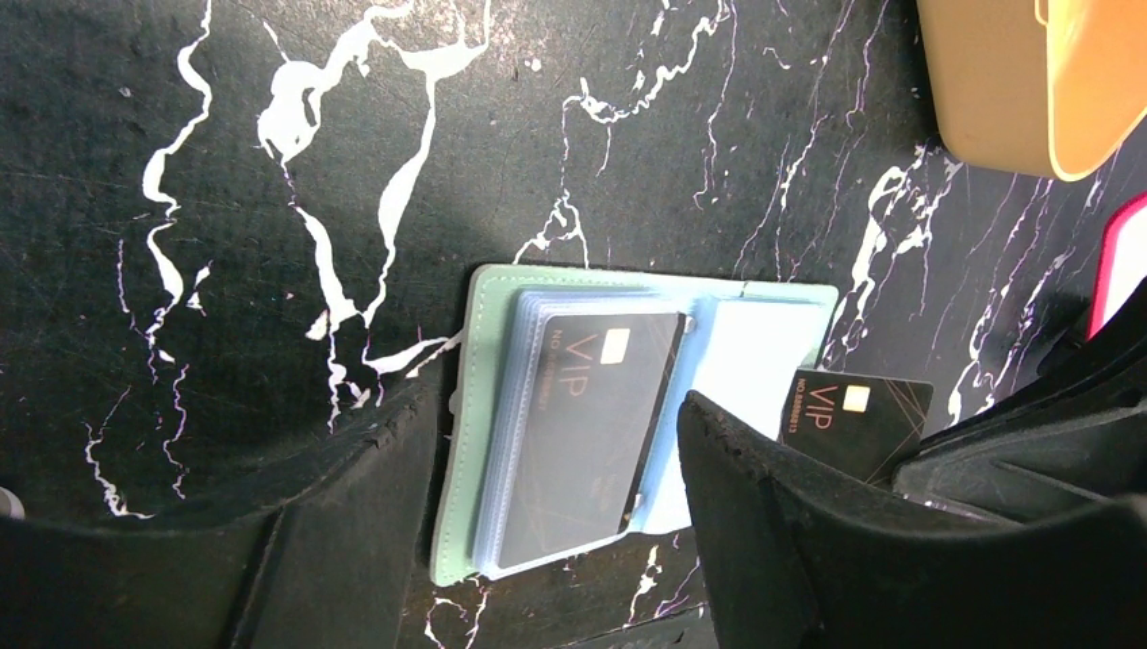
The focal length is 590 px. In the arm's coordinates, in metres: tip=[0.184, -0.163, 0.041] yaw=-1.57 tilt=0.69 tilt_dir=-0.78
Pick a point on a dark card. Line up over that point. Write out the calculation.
Dark card: pixel (854, 415)
Spot straight below the gripper: (528, 376)
Gap right in the image: about 0.138 m
Gap up in the image: about -0.048 m
Image right, in the arm's axes = (cos(yaw), sin(yaw)) = (cos(-1.57), sin(-1.57)) = (0.001, -1.000)
Image up, in the arm's axes = (-sin(yaw), cos(yaw)) = (1.000, 0.001)
Move = gap right * image right + gap up * image up = 0.138 * (0.001, -1.000) + (-0.048) * (1.000, 0.001) = (-0.048, -0.138) m
Target = tip + move = (0.184, -0.163) + (-0.048, -0.138) = (0.136, -0.301) m
Distance to move = sqrt((-0.048)^2 + (-0.138)^2) = 0.146 m
Lined up before the move (within 0.02 m)? 0.146 >= 0.02, so no
